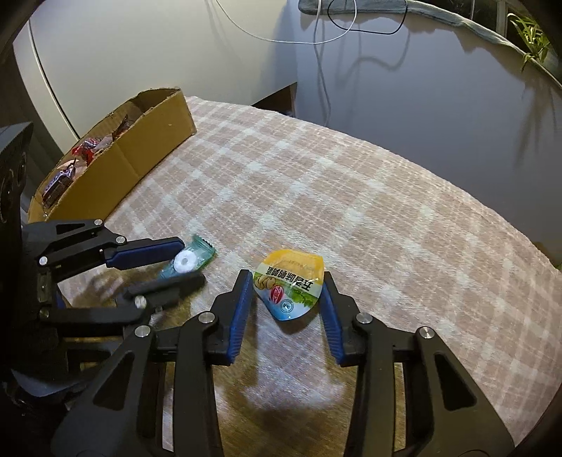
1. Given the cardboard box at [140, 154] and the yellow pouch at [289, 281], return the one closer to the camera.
yellow pouch
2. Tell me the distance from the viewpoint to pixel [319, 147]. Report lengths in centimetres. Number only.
19.9
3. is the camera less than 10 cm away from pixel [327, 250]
No
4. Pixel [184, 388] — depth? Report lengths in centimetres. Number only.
4.3
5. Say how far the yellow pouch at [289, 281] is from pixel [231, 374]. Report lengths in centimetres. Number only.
6.8
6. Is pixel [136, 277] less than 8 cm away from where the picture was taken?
No
